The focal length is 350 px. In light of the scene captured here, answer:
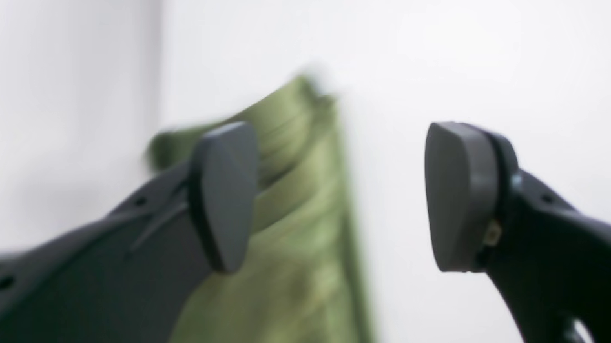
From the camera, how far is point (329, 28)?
282mm

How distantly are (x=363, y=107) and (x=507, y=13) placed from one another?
112 mm

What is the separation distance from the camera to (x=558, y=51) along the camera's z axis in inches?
7.45

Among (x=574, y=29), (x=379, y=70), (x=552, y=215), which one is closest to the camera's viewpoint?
(x=552, y=215)

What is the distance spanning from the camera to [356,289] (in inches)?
10.03

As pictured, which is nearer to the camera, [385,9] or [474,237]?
[474,237]

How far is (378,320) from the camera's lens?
9.48 inches

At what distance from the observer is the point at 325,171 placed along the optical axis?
26.7 centimetres

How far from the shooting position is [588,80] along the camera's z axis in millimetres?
180

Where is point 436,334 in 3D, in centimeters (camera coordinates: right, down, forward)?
(8.5, 10.6, 21.8)

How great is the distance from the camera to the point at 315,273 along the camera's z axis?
25.9 centimetres

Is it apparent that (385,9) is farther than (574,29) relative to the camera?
Yes

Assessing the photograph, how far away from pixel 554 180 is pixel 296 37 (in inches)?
8.76

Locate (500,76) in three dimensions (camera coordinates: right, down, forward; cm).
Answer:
(12.3, -6.0, 20.7)

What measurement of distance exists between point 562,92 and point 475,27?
0.07 metres

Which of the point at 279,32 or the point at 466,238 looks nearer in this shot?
the point at 466,238

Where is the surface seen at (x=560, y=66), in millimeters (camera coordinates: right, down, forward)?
(151, -63, 188)

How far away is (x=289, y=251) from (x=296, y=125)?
9.7 centimetres

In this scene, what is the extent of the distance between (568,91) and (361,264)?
17.4 cm

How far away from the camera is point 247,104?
321 mm

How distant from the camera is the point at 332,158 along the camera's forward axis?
0.875 feet

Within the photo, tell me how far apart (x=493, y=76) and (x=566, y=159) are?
6.7 cm

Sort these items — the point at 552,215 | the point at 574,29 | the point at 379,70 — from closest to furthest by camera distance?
the point at 552,215 → the point at 574,29 → the point at 379,70
